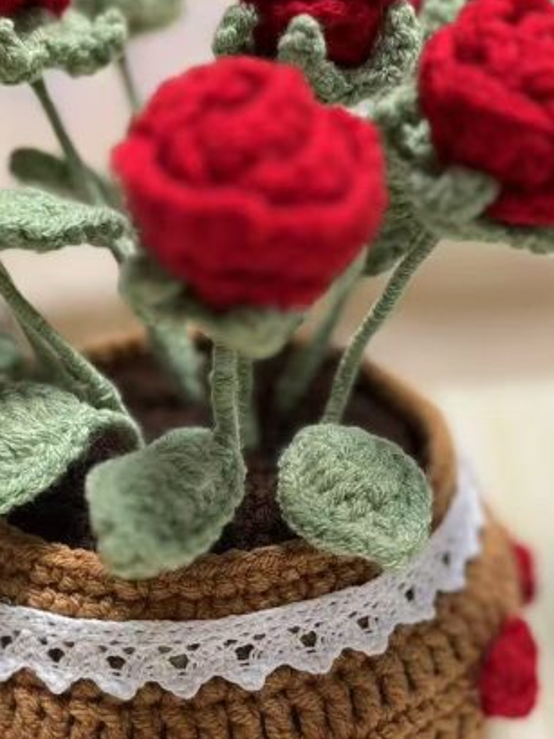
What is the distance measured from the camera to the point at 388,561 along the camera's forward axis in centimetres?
34

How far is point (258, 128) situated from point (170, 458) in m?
0.09

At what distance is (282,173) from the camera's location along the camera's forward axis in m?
0.27

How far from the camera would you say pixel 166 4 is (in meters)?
0.44

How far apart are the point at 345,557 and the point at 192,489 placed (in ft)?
0.16

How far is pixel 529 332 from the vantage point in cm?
123

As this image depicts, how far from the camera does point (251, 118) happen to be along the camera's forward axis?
0.28 metres

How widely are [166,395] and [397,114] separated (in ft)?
0.54

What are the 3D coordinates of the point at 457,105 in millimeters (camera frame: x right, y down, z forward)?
(35, -51, 302)

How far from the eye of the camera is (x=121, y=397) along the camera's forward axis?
17.3 inches

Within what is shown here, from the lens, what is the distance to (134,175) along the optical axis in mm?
280

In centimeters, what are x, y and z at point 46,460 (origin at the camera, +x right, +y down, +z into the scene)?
(-5, 2, 36)

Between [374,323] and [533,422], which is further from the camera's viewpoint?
[533,422]

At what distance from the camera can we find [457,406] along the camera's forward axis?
674 millimetres

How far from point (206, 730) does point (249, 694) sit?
1 centimetres

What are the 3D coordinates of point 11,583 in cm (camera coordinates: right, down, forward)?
(-6, 5, 37)

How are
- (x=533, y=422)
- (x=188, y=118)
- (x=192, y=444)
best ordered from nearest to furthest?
(x=188, y=118), (x=192, y=444), (x=533, y=422)

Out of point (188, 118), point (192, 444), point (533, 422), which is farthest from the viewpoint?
point (533, 422)

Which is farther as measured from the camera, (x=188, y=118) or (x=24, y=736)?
(x=24, y=736)

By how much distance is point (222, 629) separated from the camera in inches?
13.9

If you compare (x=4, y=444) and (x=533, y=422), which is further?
(x=533, y=422)

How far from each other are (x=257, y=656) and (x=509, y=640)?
8 centimetres

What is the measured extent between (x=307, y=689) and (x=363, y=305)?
608mm
